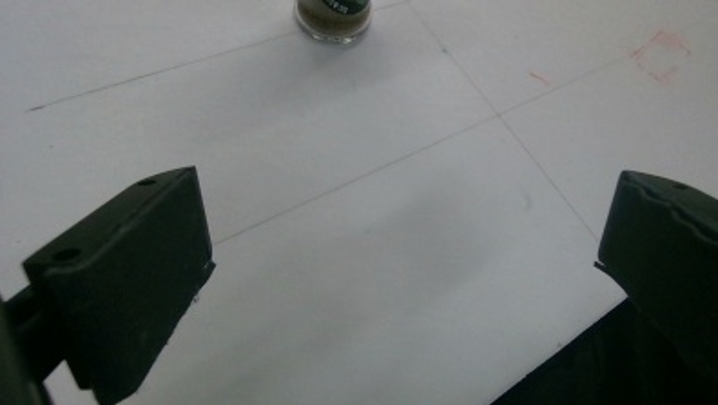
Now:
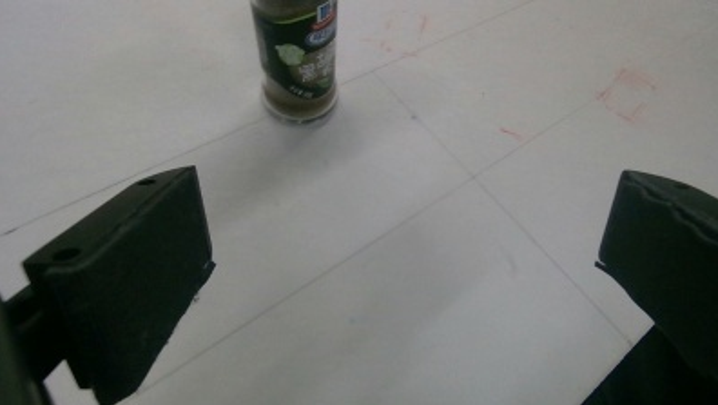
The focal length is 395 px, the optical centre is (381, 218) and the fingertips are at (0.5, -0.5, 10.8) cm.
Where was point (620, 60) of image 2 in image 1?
[659, 22]
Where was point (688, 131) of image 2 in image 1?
[717, 100]
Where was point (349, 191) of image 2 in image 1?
[373, 112]
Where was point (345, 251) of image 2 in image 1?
[365, 167]
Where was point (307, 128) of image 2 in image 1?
[337, 47]
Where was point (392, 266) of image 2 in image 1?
[410, 187]
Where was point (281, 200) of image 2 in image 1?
[306, 112]
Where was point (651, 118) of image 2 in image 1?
[682, 83]
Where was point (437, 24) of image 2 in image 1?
out of view
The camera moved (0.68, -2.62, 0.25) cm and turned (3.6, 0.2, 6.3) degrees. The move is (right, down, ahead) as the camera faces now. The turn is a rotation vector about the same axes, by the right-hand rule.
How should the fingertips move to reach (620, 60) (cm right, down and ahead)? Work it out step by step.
Same point in image 1: (659, 22)
Lens distortion: small
Without the rotation = (659, 22) rotated by (-3.6, -0.2, -6.3) degrees = (627, 25)
Disparity in y = 25 - 60 = -35 px
Pixels from centre = 25 - 218 = -193 px
Depth = (focal length × move down - pixels from centre × move ahead) / disparity = (395 × (-2.62) - (-193) × 0.25) / (-35) = (-1034.9 - (-48.25)) / (-35) = -986.65 / (-35) = 28.2 cm
Right of the camera ≈ 17.4 cm
Down from the camera ≈ -11.3 cm
From the fingertips = (right, down, depth) - fingertips = (17.4, -11.3, 28.2) - (0.5, -0.5, 10.8) = (16.9, -10.8, 17.4) cm
Between the fingers? no
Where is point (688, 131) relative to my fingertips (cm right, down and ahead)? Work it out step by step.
Same point in image 1: (717, 100)
Lens distortion: small
Without the rotation = (717, 100) rotated by (-3.6, -0.2, -6.3) degrees = (695, 92)
Disparity in y = 92 - 131 = -39 px
Pixels from centre = 92 - 218 = -126 px
Depth = (focal length × move down - pixels from centre × move ahead) / disparity = (395 × (-2.62) - (-126) × 0.25) / (-39) = (-1034.9 - (-31.5)) / (-39) = -1003.4 / (-39) = 25.7 cm
Right of the camera ≈ 20.2 cm
Down from the camera ≈ -5.7 cm
From the fingertips = (right, down, depth) - fingertips = (20.2, -5.7, 25.7) - (0.5, -0.5, 10.8) = (19.7, -5.2, 14.9) cm
Between the fingers? no
